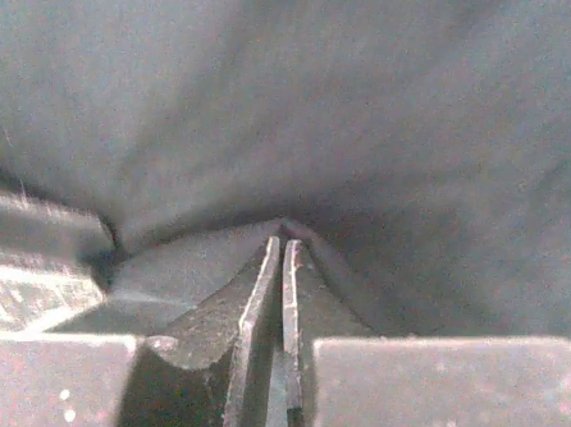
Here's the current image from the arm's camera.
Give me the depth of point 275,116. Give it in centimeters.
=> Roughly 15.5cm from the viewpoint.
Less than 30cm between the lens and point 137,67? (yes/no)
=> Yes.
Distance of point 187,97 from the lens in centimeters?
=> Point 187,97 sits about 16.2cm away.
